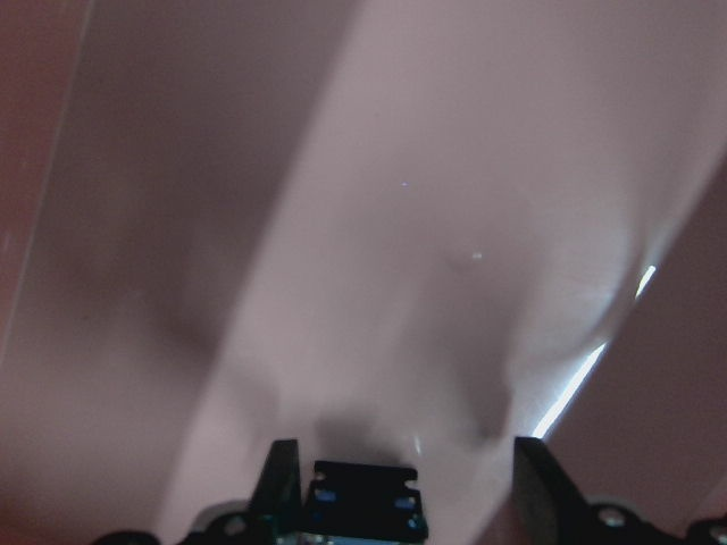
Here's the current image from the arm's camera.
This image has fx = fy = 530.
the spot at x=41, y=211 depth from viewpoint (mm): 141
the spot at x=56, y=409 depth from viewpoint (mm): 160
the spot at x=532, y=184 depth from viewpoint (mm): 137
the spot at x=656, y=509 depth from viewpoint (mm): 167
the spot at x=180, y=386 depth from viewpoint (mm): 157
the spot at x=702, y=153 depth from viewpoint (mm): 134
